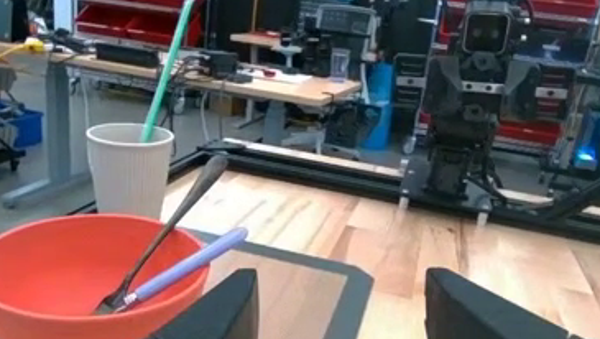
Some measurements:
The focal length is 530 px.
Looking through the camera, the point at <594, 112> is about 3.78 m away.
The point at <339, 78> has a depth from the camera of 2.57 m.
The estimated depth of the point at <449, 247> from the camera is 0.62 m.
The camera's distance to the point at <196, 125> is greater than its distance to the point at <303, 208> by 2.96 m.
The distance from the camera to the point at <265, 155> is 0.85 m.
